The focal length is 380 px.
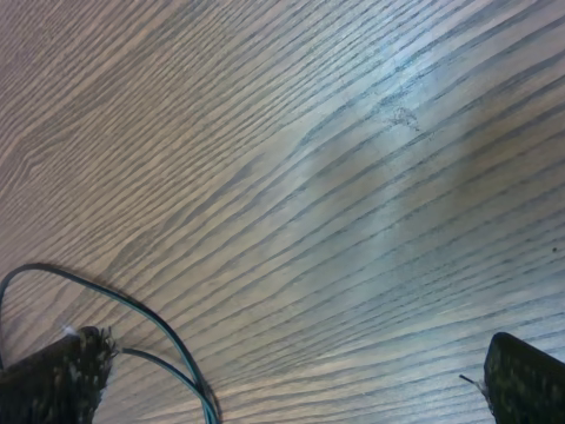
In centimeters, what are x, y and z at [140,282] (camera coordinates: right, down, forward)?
(-9.7, 4.8, 26.8)

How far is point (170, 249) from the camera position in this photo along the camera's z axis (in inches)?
9.84

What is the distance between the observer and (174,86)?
0.712 ft

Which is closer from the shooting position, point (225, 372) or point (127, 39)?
point (127, 39)

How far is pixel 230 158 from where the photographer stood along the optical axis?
215 mm

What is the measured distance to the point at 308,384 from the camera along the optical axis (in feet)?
0.775

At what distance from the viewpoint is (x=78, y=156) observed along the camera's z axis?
259 mm

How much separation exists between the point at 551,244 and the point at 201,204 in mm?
182

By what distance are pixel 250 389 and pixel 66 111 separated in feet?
0.715

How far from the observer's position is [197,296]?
0.252 m

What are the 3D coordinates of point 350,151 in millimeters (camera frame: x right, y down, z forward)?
(34, -30, 188)

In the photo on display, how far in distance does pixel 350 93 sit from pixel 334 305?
0.114 meters

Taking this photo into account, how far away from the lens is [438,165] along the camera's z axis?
0.174 meters

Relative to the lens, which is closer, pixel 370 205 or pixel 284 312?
pixel 370 205

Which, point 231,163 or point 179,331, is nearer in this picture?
point 231,163

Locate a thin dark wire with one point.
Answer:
(113, 295)

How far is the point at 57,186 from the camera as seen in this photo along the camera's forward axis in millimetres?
274

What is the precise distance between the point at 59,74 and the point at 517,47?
0.257m
